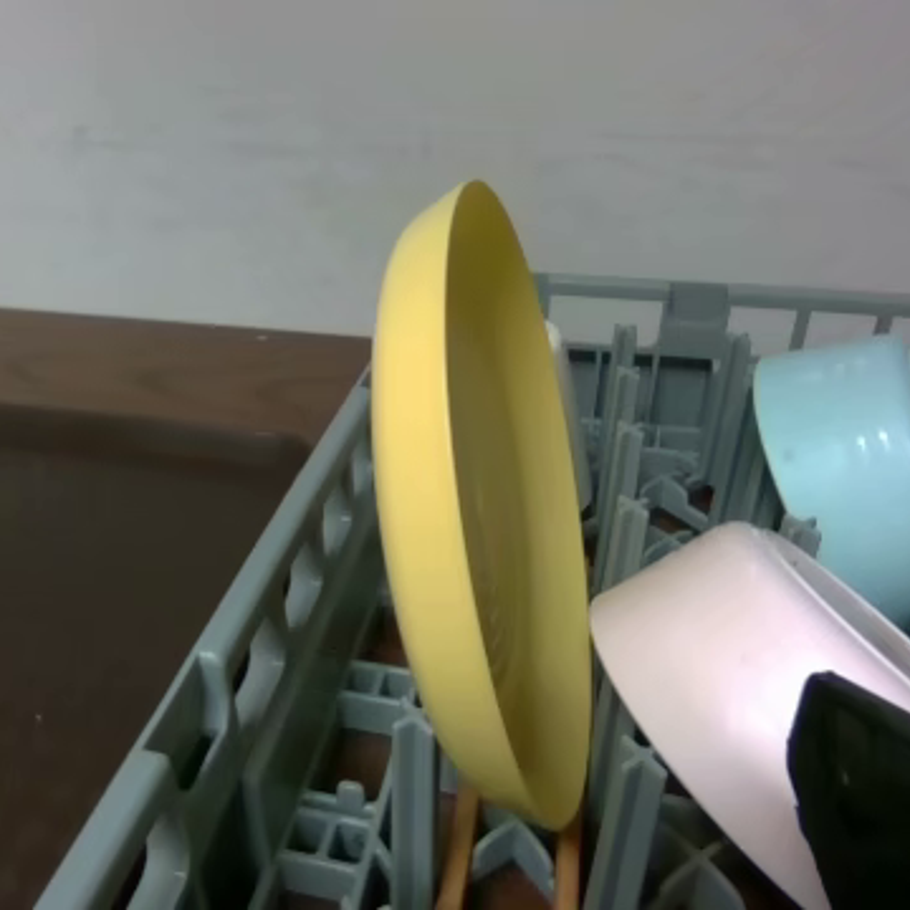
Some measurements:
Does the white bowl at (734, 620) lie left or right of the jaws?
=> right
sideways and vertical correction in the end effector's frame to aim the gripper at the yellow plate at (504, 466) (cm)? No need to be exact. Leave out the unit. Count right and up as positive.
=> +5, -6
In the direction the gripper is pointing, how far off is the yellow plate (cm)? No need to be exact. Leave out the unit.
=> 21
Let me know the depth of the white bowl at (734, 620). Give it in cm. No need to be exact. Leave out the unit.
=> 20
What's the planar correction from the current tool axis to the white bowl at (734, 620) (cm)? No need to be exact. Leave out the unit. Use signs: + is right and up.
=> +9, -5
